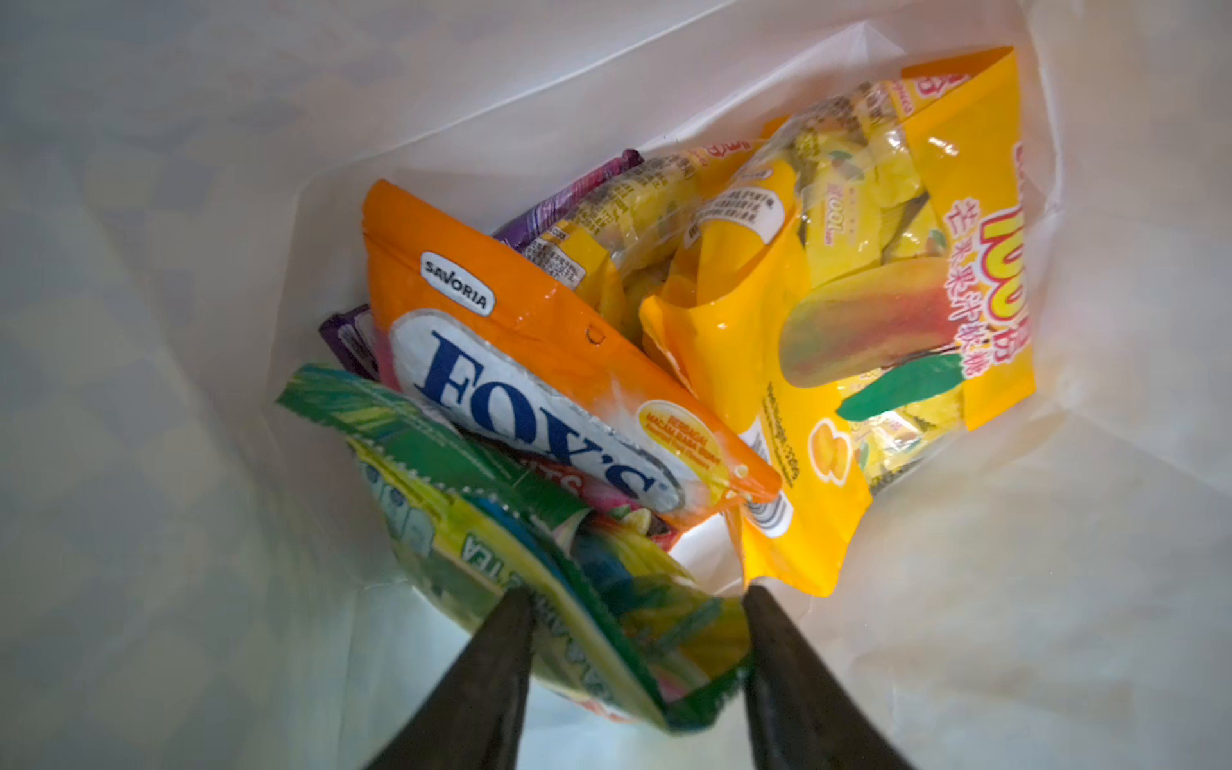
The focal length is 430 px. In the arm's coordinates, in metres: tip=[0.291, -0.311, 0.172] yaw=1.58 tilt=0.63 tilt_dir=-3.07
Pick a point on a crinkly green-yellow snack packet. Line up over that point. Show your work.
Crinkly green-yellow snack packet: at (507, 554)
Where the gripper would land: (628, 615)
Gap right in the picture ≈ -0.026 m
Gap up in the picture ≈ 0.013 m
Picture right, in the arm's axes = (cos(yaw), sin(yaw)) = (cos(1.58), sin(1.58)) = (-0.009, 1.000)
Picture up, in the arm's axes = (-sin(yaw), cos(yaw)) = (-1.000, -0.009)
Move = gap right · picture right + gap up · picture up = -0.026 · (-0.009, 1.000) + 0.013 · (-1.000, -0.009) = (-0.013, -0.026) m
New position = tip + move = (0.291, -0.311) + (-0.013, -0.026) = (0.278, -0.337) m
Length of the move = √((-0.013)² + (-0.026)²) = 0.029 m
Already lined up (within 0.02 m)? 0.029 ≥ 0.02, so no
